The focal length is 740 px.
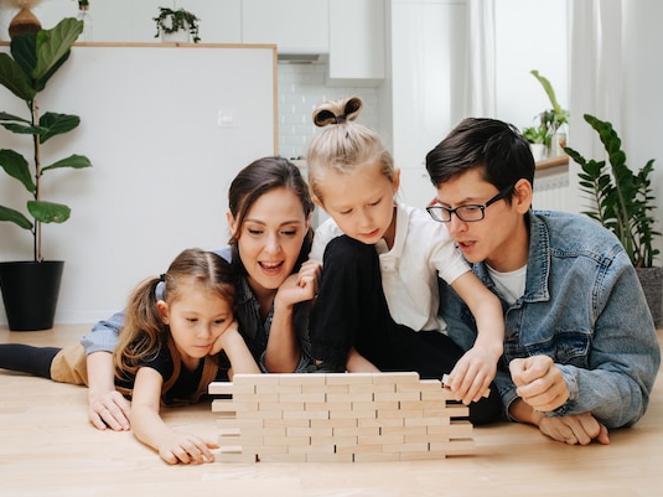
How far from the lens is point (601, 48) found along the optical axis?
3452 mm

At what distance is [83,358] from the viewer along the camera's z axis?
2015mm

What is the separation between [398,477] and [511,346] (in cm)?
46

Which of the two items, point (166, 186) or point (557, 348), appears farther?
point (166, 186)

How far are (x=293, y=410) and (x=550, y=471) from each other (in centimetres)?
43

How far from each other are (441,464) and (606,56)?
108 inches

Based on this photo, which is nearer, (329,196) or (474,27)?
(329,196)

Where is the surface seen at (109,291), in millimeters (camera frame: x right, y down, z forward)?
(-1185, 232, 3913)

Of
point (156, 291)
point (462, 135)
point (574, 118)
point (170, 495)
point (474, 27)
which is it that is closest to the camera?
point (170, 495)

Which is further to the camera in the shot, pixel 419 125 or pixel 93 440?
pixel 419 125

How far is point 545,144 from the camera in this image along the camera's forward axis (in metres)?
4.26

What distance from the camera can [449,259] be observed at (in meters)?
1.50

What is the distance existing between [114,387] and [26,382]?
0.50m

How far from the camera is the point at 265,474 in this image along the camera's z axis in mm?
1189

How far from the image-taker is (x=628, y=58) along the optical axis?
3.50m

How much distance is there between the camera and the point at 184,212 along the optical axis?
3979 mm

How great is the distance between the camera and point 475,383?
1.22 m

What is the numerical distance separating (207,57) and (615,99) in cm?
209

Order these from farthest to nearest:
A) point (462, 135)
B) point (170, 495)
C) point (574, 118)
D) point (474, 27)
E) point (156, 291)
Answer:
1. point (474, 27)
2. point (574, 118)
3. point (156, 291)
4. point (462, 135)
5. point (170, 495)

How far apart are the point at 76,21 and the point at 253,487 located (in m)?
3.15

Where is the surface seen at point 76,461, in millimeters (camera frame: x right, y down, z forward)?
(-444, 371, 1274)

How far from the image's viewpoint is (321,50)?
210 inches

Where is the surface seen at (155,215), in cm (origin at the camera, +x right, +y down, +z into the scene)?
(-95, -18, 396)
